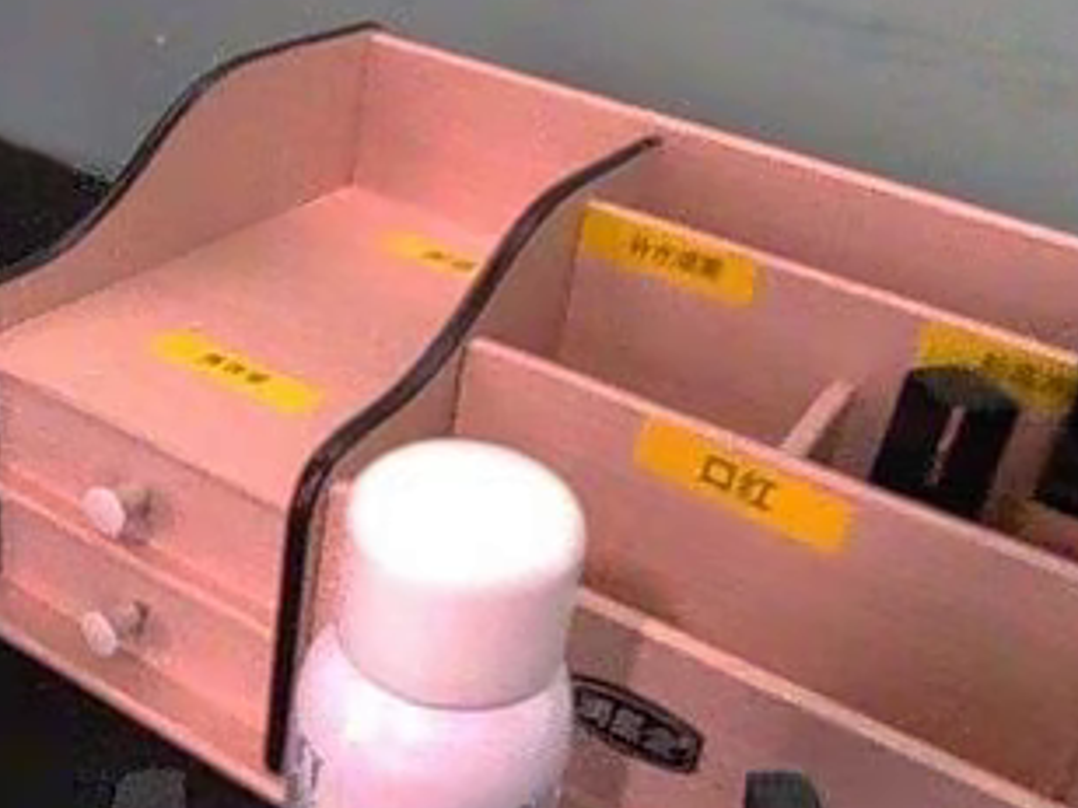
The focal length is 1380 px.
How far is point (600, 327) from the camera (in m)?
0.384
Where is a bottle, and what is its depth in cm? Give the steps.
Position in the image: (414, 764)
Opposite edges: (289, 774), (557, 803)
Size in pixels = sqrt((557 - 289)^2 + (803 - 774)^2) = 270 px
Actual size ≈ 4.1 cm
Distance from the camera = focal length * actual size / size in pixels = 1380 * 4.1 / 270 = 21.0 cm
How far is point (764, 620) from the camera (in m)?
0.316
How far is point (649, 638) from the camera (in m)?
0.267
